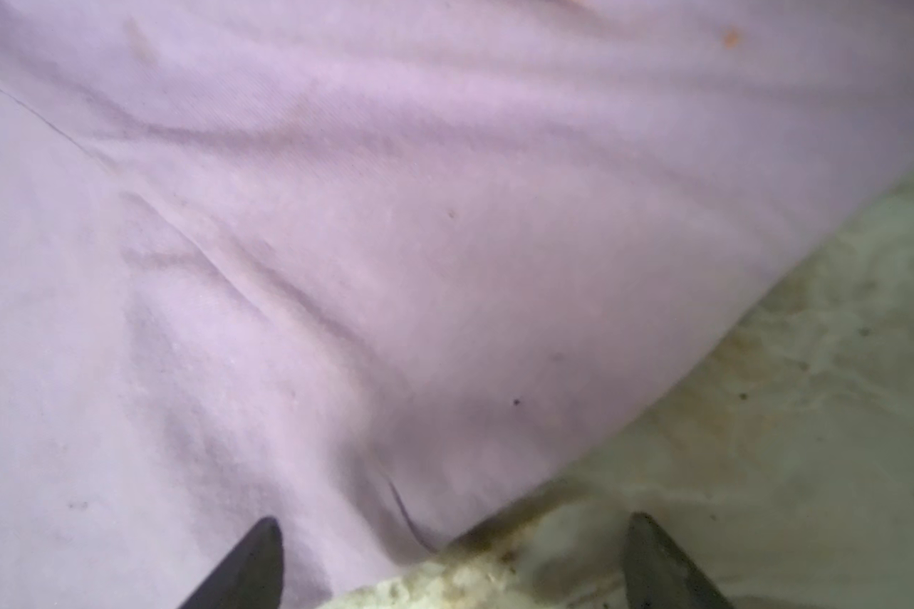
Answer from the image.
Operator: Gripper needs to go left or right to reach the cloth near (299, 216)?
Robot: Left.
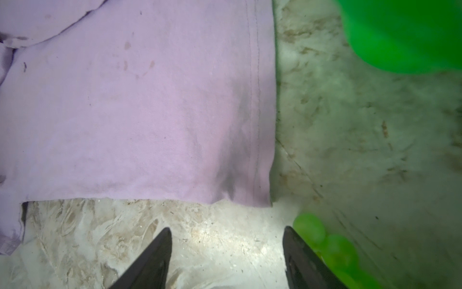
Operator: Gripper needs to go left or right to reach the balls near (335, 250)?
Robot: Right.
